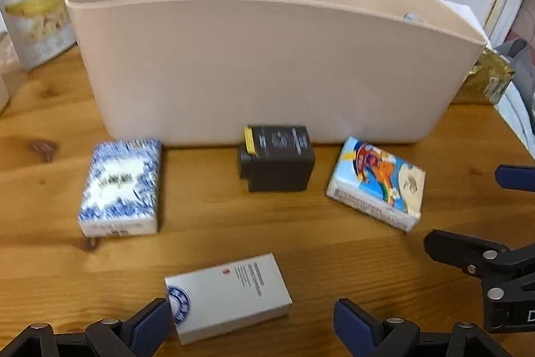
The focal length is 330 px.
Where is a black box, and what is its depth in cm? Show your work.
Pixel: (275, 162)
Opposite edges: (239, 159), (315, 158)
Size in pixels = √((315 − 239)² + (159 − 158)²) = 76 px
Actual size ≈ 4.6 cm
Distance = focal length × actual size / size in pixels = 330 × 4.6 / 76 = 20.0 cm
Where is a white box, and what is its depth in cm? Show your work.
Pixel: (227, 298)
Opposite edges: (220, 265), (237, 329)
Size in pixels = √((237 − 220)² + (329 − 265)²) = 66 px
Actual size ≈ 3.4 cm
Distance = focal length × actual size / size in pixels = 330 × 3.4 / 66 = 17.0 cm
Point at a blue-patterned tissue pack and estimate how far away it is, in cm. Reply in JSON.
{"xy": [120, 187], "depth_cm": 17.9}
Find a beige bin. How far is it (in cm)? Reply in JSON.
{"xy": [275, 58], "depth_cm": 15.9}
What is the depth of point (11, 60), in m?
0.31
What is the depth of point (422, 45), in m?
0.15
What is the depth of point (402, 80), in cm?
18.0
